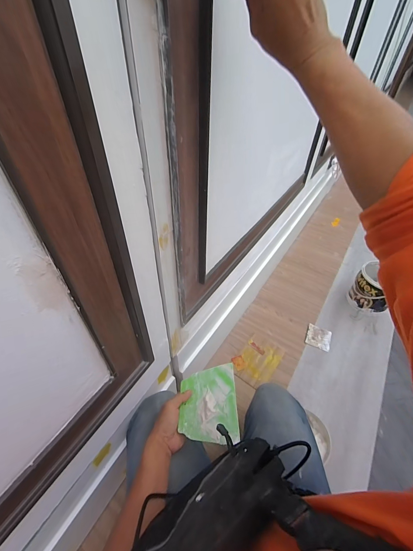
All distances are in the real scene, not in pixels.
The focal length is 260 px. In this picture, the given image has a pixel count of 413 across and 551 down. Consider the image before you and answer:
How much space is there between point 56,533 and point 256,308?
968 mm

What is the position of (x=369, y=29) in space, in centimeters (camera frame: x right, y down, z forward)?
(98.4, -148.1, 154.4)

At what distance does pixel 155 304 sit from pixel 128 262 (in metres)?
0.161

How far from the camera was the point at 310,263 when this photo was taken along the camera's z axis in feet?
5.071

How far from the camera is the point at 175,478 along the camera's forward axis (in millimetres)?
505

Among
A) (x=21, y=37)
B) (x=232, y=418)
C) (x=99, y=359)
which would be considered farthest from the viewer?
(x=232, y=418)

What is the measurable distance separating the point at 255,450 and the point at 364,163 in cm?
38.1

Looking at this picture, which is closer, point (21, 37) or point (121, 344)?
point (21, 37)

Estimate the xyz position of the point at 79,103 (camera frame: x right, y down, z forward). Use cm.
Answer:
(-11.8, -16.0, 23.8)

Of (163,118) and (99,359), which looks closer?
(163,118)

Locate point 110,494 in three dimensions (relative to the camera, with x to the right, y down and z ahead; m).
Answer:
(-0.275, 0.628, 0.737)

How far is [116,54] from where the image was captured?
0.843 feet

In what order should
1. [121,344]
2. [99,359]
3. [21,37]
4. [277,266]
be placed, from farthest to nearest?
[277,266]
[121,344]
[99,359]
[21,37]

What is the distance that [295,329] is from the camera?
1.152 meters

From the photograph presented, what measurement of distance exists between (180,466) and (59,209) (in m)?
0.540

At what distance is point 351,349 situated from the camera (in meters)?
1.070

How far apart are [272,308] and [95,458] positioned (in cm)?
90.8

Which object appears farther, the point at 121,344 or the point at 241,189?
the point at 241,189

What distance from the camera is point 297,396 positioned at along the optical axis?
93.5cm

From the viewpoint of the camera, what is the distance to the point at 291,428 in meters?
0.617

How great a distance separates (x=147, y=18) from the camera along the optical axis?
262 mm

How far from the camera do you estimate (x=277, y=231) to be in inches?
47.88

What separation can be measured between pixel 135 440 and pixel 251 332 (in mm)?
674
